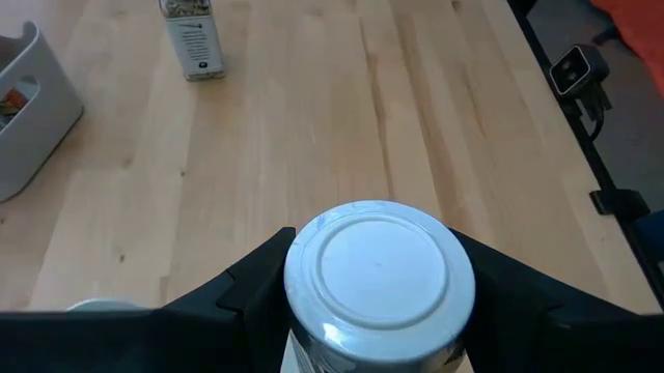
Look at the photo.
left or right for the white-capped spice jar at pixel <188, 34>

left

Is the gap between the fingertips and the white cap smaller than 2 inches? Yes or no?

Yes

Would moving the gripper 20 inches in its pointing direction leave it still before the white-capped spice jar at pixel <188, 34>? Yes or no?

No

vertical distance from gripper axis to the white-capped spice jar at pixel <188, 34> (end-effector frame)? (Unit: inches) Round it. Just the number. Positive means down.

-3

